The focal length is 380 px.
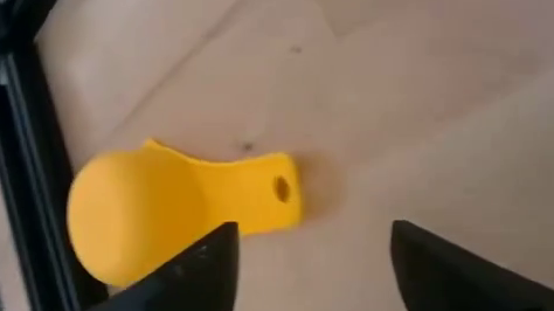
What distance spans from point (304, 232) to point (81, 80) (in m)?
0.184

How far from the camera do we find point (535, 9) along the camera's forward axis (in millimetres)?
105

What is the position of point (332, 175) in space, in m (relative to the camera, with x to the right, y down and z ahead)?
(0.021, 0.008, 0.141)

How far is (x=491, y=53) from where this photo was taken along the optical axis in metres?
0.111

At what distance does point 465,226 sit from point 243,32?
0.115 metres

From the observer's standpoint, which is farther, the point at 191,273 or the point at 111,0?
the point at 111,0

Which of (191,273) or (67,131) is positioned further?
(67,131)

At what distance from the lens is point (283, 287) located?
6.03 inches

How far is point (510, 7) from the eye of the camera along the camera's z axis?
0.108m

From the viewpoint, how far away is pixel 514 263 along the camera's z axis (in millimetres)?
106

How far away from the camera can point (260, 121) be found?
160 mm

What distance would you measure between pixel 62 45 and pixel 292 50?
18.7cm

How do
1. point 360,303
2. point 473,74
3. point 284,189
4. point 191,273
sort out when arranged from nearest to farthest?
point 191,273, point 473,74, point 360,303, point 284,189

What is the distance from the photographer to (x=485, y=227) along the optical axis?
0.364 ft

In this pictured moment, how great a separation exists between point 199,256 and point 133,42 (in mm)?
167

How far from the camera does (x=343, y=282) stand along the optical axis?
13.8 cm

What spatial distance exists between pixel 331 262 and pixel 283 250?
0.022 metres

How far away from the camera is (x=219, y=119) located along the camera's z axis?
0.174m

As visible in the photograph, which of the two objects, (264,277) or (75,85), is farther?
(75,85)

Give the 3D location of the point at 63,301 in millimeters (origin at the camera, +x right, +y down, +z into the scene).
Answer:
(-133, 91, 230)

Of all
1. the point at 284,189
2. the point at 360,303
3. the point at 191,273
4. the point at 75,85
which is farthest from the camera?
the point at 75,85

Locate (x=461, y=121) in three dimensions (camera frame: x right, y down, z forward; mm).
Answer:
(56, -10, 115)

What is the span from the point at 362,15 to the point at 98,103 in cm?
17.1
